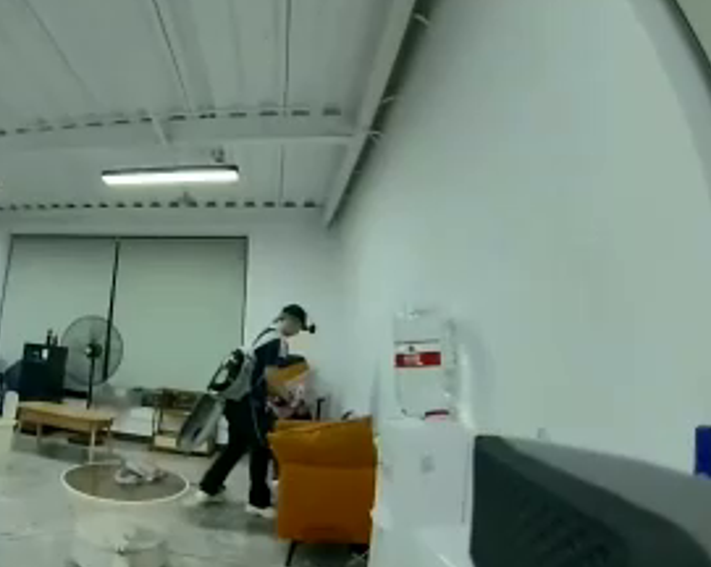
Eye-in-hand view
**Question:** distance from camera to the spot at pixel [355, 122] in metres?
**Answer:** ~2.89 m.

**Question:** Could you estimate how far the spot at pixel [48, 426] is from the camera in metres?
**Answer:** ~3.15 m.

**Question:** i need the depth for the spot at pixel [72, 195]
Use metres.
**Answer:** ~3.65 m.

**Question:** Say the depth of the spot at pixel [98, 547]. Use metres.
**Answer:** ~1.21 m.

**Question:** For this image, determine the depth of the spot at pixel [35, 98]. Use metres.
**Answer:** ~1.98 m.

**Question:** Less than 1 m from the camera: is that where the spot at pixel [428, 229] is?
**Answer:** No.

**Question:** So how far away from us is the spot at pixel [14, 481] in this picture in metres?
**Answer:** ~1.87 m.

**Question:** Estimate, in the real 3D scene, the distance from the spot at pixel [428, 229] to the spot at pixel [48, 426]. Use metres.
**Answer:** ~4.04 m.

